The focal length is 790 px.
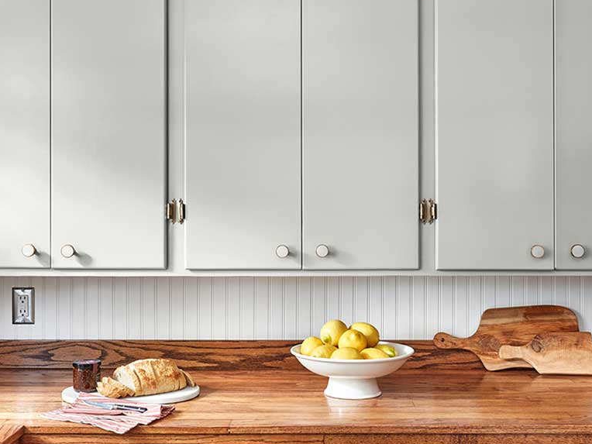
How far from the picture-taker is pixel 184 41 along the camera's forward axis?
2.16 m

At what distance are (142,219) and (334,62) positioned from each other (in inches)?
26.5

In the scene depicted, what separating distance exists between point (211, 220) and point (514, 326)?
1014 millimetres

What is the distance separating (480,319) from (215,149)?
101 cm

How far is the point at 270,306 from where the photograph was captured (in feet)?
8.23

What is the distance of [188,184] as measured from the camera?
84.9 inches

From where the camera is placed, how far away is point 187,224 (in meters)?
2.16

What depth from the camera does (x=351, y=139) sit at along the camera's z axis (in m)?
2.16

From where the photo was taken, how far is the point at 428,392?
7.17 ft

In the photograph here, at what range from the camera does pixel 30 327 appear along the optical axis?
2.49 m

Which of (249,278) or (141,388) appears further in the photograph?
(249,278)

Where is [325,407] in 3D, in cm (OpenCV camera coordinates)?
(7, 46, 201)

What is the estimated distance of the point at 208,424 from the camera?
1.85 m

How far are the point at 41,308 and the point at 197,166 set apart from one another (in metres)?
0.76

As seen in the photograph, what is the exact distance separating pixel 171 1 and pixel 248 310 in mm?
969

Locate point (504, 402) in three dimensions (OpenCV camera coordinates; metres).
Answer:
(0.54, 0.46, 2.08)

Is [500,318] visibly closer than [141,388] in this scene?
No

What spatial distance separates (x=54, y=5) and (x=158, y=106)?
397 millimetres

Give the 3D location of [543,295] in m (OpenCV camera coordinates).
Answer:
(0.77, 0.23, 2.53)

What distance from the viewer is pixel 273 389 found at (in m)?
2.21
